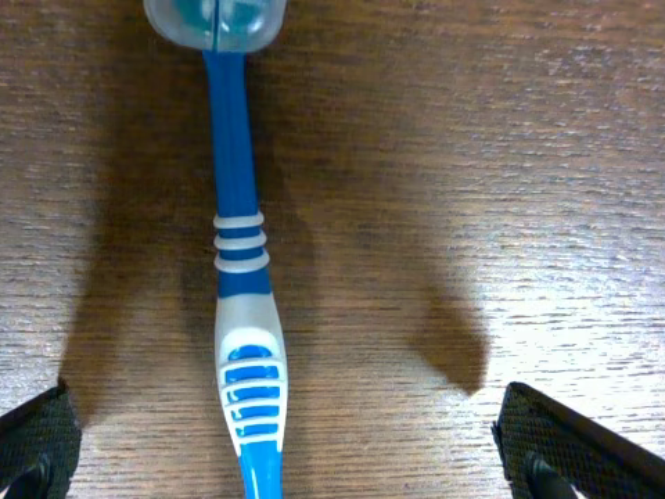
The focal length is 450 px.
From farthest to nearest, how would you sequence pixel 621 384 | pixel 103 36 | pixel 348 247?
pixel 621 384
pixel 348 247
pixel 103 36

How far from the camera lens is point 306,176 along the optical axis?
80 mm

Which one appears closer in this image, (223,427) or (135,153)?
(135,153)

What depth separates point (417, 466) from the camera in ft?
0.371

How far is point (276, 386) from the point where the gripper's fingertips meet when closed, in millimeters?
16

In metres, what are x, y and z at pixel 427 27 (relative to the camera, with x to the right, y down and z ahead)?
(0.015, -0.036, 0.074)

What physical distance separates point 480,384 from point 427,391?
0.012m

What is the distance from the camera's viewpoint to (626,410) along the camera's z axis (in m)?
0.115

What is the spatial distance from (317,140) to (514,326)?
0.193ft

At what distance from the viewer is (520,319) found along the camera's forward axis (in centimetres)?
10.0

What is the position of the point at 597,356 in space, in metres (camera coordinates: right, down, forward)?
(0.060, 0.024, 0.107)

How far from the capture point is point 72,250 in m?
0.079

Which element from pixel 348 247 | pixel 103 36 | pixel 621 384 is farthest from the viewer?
pixel 621 384

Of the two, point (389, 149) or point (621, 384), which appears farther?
point (621, 384)

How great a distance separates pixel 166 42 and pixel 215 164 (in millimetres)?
20

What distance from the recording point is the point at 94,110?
0.071 m

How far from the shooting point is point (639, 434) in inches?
4.68

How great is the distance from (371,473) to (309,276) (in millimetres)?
57

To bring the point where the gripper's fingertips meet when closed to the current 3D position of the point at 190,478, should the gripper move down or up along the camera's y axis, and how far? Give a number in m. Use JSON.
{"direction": "down", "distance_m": 0.021}

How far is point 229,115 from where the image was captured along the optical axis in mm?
68

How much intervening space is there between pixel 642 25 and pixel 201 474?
0.125 metres

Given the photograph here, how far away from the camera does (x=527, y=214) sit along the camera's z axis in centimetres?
9.0

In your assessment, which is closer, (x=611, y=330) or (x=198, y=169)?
(x=198, y=169)

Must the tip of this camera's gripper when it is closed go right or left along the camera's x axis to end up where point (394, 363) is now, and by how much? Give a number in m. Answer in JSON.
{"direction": "right", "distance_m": 0.023}

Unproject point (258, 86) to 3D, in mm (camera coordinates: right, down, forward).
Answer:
(-12, -27, 73)

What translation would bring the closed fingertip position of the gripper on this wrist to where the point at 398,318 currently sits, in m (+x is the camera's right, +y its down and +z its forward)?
(0.023, -0.020, 0.000)
